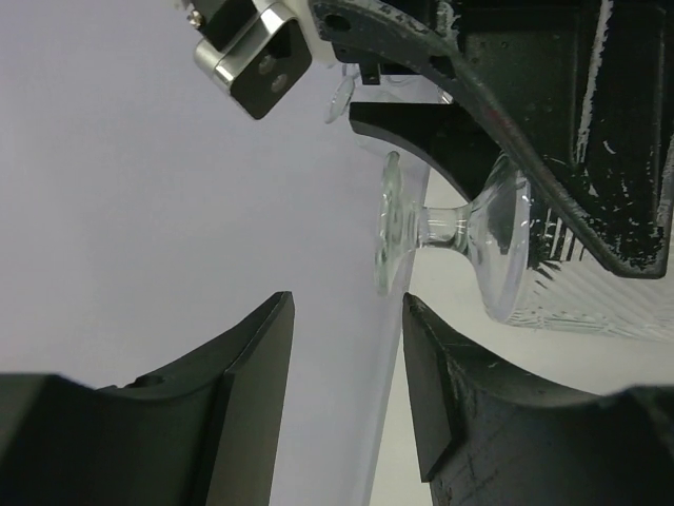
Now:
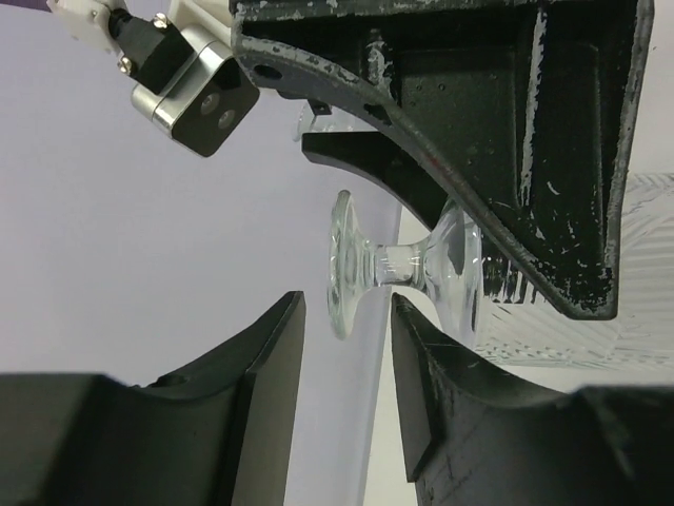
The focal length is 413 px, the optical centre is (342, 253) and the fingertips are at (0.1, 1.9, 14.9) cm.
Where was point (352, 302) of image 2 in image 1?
[396, 261]
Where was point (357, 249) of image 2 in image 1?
[404, 210]
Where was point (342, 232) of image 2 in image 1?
[393, 192]
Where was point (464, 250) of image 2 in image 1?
[515, 210]
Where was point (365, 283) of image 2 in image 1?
[409, 243]
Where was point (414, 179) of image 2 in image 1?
[457, 151]
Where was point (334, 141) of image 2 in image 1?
[380, 112]
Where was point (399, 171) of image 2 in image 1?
[443, 143]
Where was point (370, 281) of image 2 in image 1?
[413, 242]
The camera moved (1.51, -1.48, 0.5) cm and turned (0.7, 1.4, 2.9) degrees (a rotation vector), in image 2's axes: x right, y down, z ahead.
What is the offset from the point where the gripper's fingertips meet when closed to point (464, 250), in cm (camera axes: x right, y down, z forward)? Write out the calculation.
Match in image 1: (515, 210)
Lens distortion: small
Without the rotation = (515, 210) rotated by (-0.7, -1.4, -2.9) degrees = (501, 207)
Parallax in y = 207 - 250 = -43 px
Pixels from centre = 207 - 253 = -46 px
Depth = (focal length * move down - pixels from centre * move ahead) / parallax = (413 * (-1.48) - (-46) * 0.5) / (-43) = (-611.24 - (-23)) / (-43) = -588.24 / (-43) = 13.7 cm
Right of the camera = (x - centre x) * depth / focal length = (464 - 342) * 13.7 / 413 = 4.0 cm
Down from the camera = (y - centre y) * depth / focal length = (250 - 253) * 13.7 / 413 = -0.1 cm
Offset = (right, down, depth) - fingertips = (4.0, -0.1, 13.7) - (0.1, 1.9, 14.9) = (3.9, -2.0, -1.2) cm
Between the fingers? no
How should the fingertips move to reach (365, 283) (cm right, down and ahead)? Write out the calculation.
Match in image 1: (409, 243)
Lens distortion: small
Without the rotation = (409, 243) rotated by (-0.7, -1.4, -2.9) degrees = (398, 245)
Parallax in y = 245 - 283 = -38 px
Pixels from centre = 245 - 253 = -8 px
Depth = (focal length * move down - pixels from centre * move ahead) / parallax = (413 * (-1.48) - (-8) * 0.5) / (-38) = (-611.24 - (-4)) / (-38) = -607.24 / (-38) = 16.0 cm
Right of the camera = (x - centre x) * depth / focal length = (365 - 342) * 16.0 / 413 = 0.9 cm
Down from the camera = (y - centre y) * depth / focal length = (283 - 253) * 16.0 / 413 = 1.2 cm
Offset = (right, down, depth) - fingertips = (0.9, 1.2, 16.0) - (0.1, 1.9, 14.9) = (0.8, -0.7, 1.1) cm
Between the fingers? maybe
